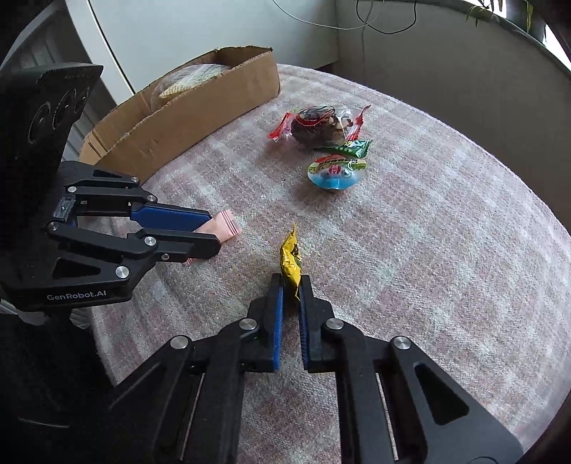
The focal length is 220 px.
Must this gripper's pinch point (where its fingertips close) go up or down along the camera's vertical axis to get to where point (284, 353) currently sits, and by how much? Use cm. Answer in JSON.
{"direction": "down", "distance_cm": 3.5}

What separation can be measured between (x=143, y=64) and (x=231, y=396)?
0.49 m

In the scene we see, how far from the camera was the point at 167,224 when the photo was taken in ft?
0.45

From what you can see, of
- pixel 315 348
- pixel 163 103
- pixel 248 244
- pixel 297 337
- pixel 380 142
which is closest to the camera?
pixel 315 348

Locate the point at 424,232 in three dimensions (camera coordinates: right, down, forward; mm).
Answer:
(95, 5, 131)

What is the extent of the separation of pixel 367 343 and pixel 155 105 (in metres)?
0.30

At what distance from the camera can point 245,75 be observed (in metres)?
0.19

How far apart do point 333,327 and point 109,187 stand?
168 millimetres

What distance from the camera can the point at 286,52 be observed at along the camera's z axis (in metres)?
0.46

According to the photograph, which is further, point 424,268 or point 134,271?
point 424,268

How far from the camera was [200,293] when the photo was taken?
132 mm

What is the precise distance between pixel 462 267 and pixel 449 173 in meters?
0.09

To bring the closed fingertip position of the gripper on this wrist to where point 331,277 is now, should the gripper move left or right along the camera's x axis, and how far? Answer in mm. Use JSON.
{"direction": "right", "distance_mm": 26}

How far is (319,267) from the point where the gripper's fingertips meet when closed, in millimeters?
22

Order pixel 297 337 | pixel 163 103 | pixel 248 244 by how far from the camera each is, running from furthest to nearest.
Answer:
pixel 163 103 → pixel 248 244 → pixel 297 337

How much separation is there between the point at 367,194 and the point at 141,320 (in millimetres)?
194

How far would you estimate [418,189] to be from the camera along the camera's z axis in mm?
148

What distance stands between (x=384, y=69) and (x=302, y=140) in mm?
560

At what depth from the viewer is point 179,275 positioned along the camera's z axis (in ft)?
0.46

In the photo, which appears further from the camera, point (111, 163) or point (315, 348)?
point (111, 163)

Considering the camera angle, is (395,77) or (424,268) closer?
(424,268)

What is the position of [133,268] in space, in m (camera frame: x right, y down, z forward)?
(-0.076, 0.021, 0.088)

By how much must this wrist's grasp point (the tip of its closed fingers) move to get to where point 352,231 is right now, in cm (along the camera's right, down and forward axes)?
(4.2, -3.3, 1.1)

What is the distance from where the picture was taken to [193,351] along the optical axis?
0.07 metres

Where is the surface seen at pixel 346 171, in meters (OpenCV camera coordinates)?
(0.040, -0.036, 0.141)

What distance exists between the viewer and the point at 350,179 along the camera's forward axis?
5.44 inches

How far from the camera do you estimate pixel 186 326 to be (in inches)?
4.82
